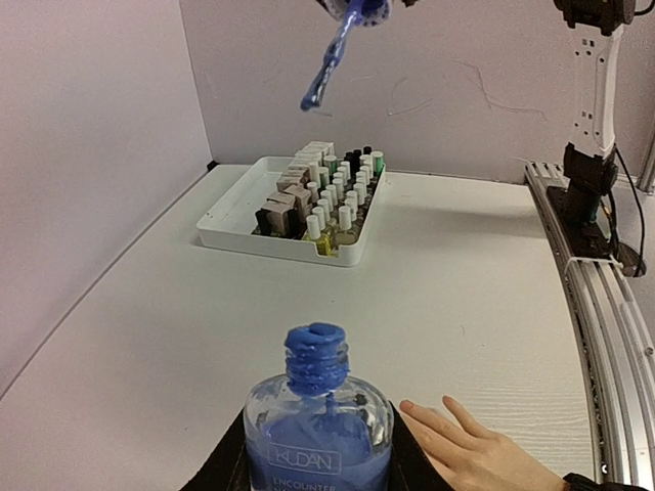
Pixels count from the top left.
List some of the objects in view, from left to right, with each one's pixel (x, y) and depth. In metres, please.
- white plastic tray: [229, 224], 0.592 m
- small bottle: [314, 168], 0.551 m
- small bottle: [318, 211], 0.477 m
- small bottle: [322, 242], 0.473 m
- small bottle: [323, 174], 0.569 m
- small bottle: [331, 222], 0.503 m
- small bottle: [331, 162], 0.606 m
- small bottle: [338, 183], 0.536 m
- small bottle: [345, 235], 0.491 m
- small bottle: [356, 224], 0.498 m
- small bottle: [379, 163], 0.614 m
- mannequin hand: [470, 456], 0.219 m

